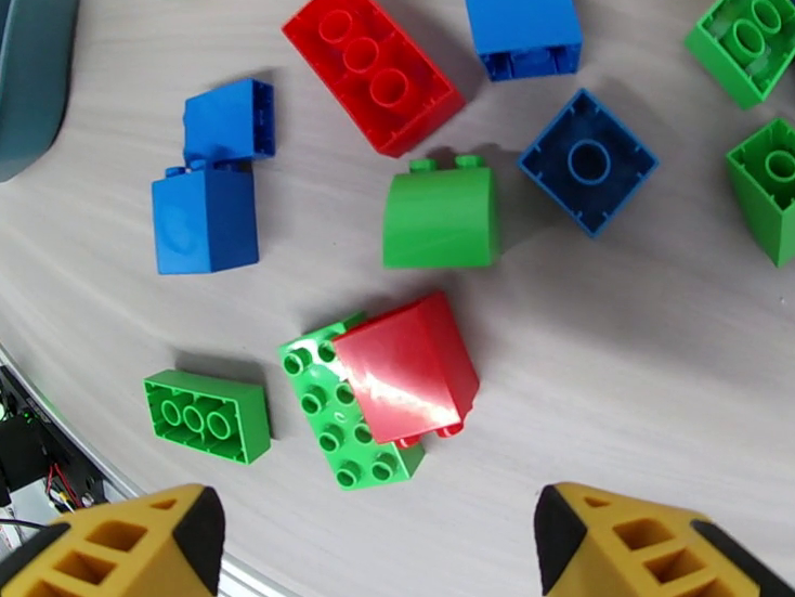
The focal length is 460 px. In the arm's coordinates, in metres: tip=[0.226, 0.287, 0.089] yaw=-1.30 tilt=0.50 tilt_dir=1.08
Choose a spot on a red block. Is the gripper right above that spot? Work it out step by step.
Red block: at (385, 82)
Spot straight below the gripper: (454, 426)
Offset right in the picture ≈ -0.024 m
Offset up in the picture ≈ 0.106 m
Picture right, in the arm's axes = (cos(yaw), sin(yaw)) = (cos(-1.30), sin(-1.30)) = (0.267, -0.964)
Picture up, in the arm's axes = (-sin(yaw), cos(yaw)) = (0.964, 0.267)
Move = offset right * picture right + offset up * picture up = -0.024 * (0.267, -0.964) + 0.106 * (0.964, 0.267) = (0.096, 0.051) m
Target = tip + move = (0.226, 0.287) + (0.096, 0.051) = (0.322, 0.338) m
Distance to move = sqrt(0.096^2 + 0.051^2) = 0.109 m
Lined up (within 0.02 m)? 0.109 >= 0.02, so no
